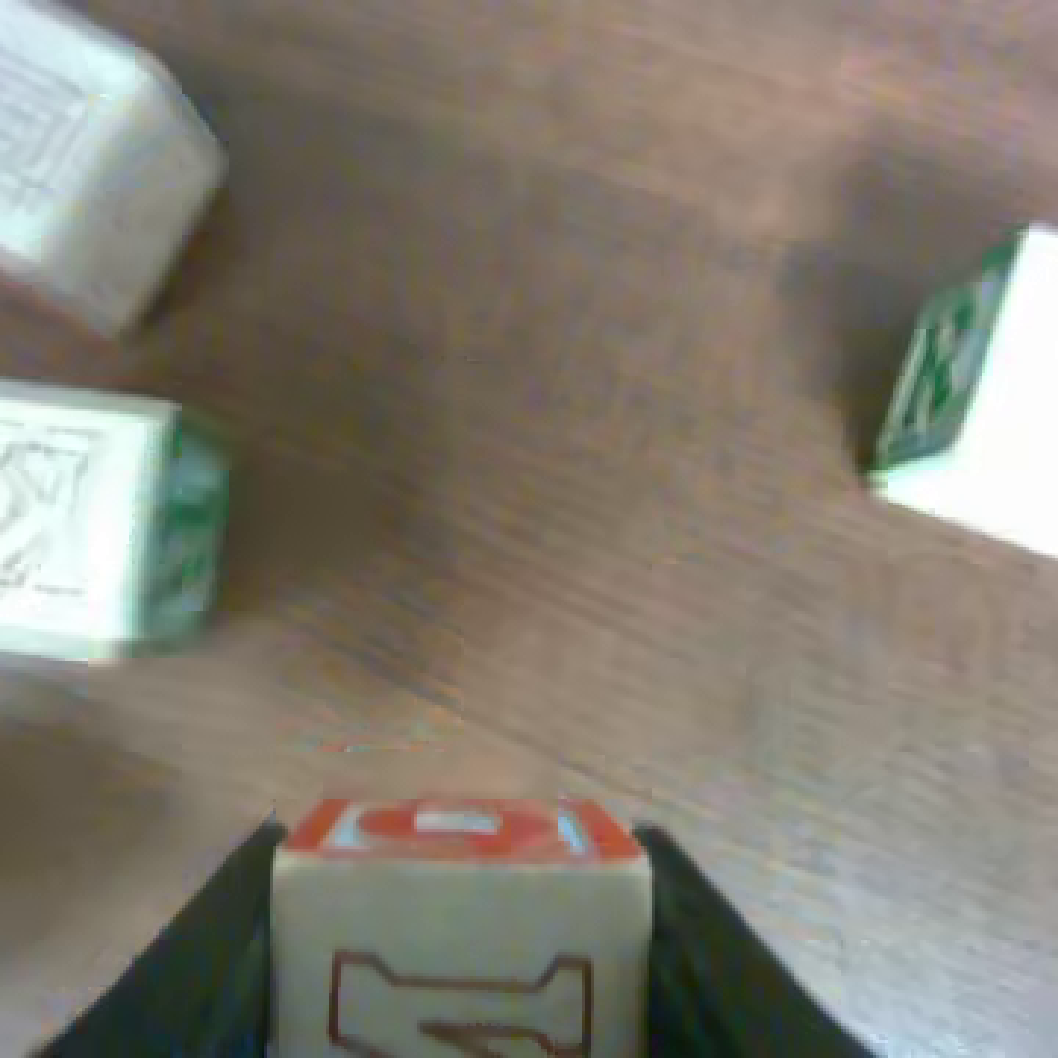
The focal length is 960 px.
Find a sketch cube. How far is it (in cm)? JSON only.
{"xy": [57, 498], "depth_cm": 11.5}
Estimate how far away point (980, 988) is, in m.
0.139
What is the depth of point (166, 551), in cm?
12.3
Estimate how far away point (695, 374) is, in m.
0.146
